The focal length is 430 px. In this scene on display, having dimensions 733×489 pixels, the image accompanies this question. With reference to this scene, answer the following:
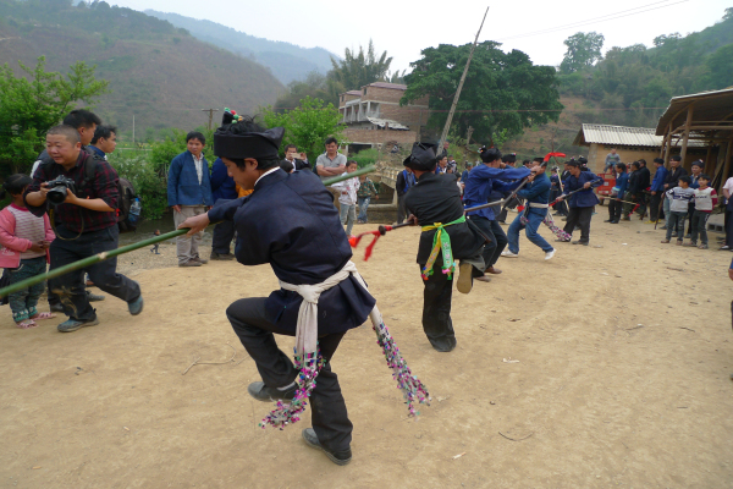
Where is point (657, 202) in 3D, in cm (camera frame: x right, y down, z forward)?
(877, -127, 1303)

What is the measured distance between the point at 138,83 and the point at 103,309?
286 feet

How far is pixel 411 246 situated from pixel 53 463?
7.25 m

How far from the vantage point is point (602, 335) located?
470 cm

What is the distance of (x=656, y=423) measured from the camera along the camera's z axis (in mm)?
3068

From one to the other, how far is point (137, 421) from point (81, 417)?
0.38 meters

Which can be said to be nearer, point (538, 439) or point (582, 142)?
point (538, 439)

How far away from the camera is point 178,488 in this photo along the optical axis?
7.63 ft

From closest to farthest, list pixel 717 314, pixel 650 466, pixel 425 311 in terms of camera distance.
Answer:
1. pixel 650 466
2. pixel 425 311
3. pixel 717 314

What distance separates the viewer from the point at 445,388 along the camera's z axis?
3.50 meters

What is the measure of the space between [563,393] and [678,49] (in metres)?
85.2

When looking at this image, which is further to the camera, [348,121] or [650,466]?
[348,121]

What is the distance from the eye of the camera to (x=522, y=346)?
14.3 feet

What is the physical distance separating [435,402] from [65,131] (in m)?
3.79

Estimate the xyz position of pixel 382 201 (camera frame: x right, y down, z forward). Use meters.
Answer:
(0.99, -2.60, 25.98)

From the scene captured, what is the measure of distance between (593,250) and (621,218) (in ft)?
21.1

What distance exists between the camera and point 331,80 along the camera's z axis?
70688 millimetres

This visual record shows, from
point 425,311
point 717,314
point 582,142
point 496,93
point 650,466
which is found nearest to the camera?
point 650,466

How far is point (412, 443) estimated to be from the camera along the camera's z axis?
279 centimetres

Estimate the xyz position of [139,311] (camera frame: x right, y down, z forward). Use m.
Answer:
(-2.40, 0.71, 4.59)

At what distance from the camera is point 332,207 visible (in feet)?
7.69

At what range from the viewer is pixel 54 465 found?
2.46m

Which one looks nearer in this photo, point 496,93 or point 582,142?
point 582,142
